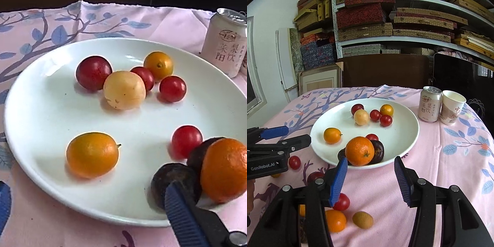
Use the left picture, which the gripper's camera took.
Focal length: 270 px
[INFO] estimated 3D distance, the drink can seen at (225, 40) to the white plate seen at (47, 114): 249 mm
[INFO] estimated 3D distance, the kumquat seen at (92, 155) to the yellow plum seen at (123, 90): 85 mm
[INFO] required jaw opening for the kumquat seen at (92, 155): 42 mm
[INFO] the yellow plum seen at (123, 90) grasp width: 43 mm
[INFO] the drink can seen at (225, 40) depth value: 308 mm
